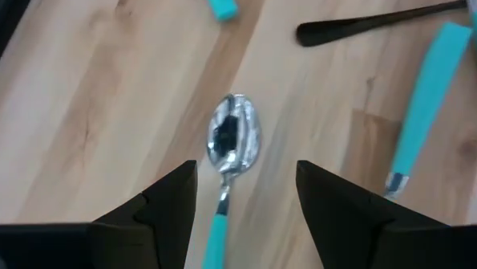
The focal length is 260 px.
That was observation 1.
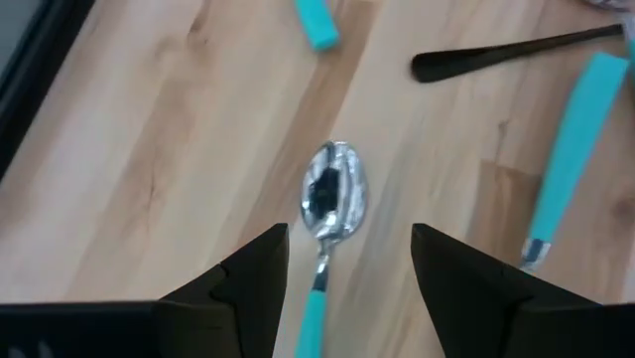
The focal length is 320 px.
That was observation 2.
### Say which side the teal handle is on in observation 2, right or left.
right

